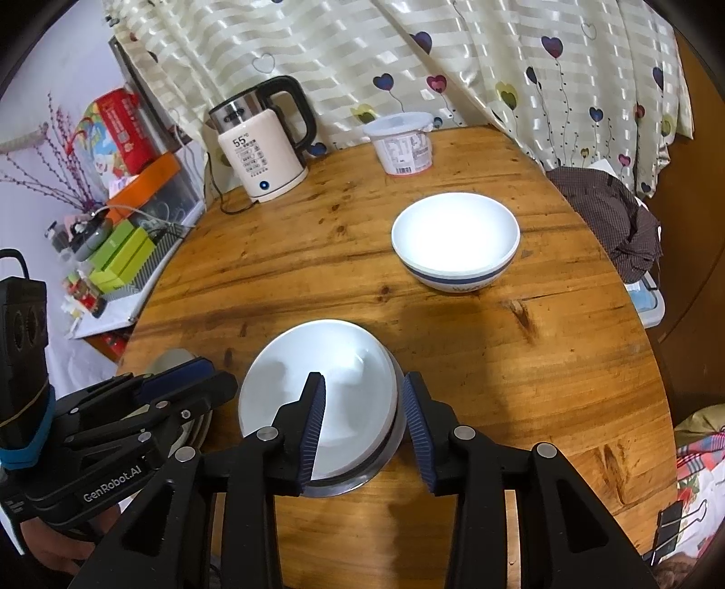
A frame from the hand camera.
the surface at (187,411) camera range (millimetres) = 116
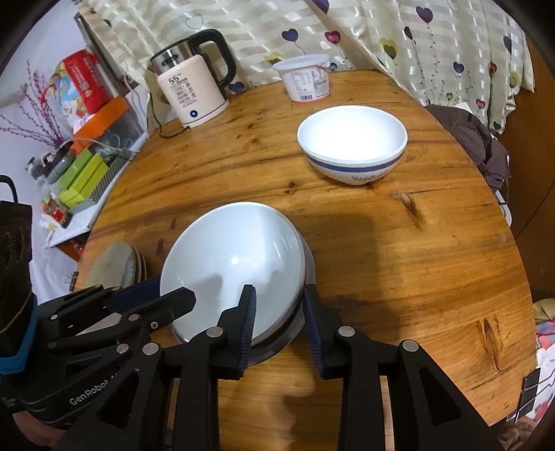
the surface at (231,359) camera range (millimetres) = 66
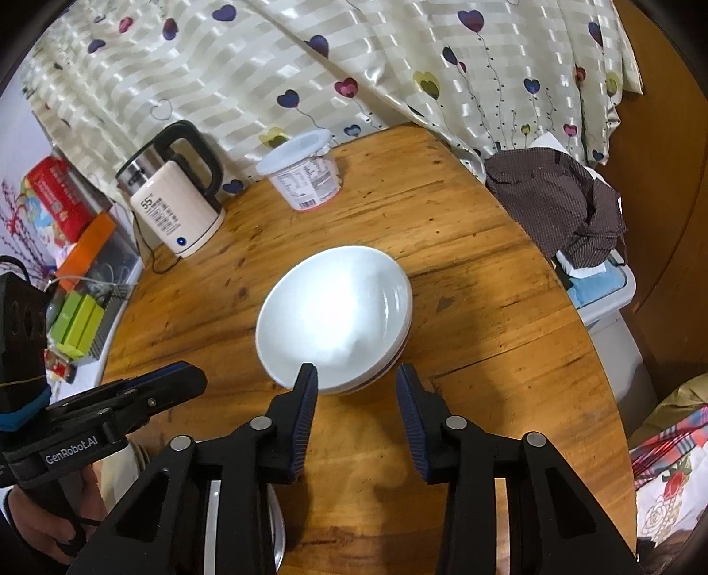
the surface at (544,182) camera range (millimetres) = 438
